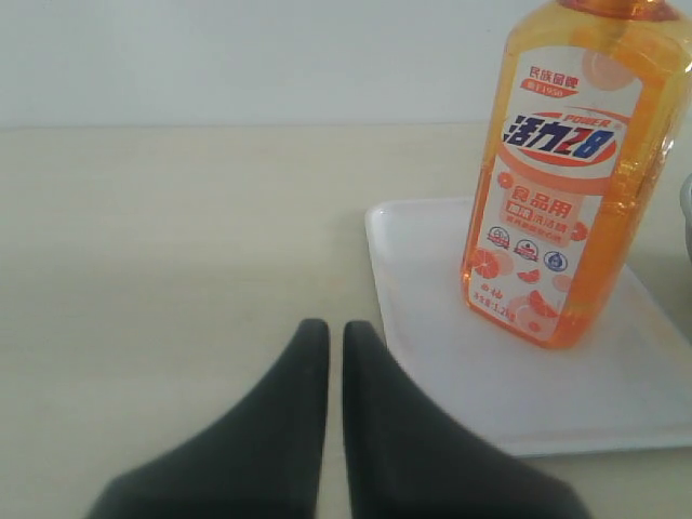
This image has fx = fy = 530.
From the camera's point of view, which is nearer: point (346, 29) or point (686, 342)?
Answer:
point (686, 342)
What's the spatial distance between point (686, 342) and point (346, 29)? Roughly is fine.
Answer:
0.41 metres
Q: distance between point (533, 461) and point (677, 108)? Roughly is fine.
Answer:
0.19 metres
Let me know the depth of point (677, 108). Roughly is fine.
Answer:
0.24 metres
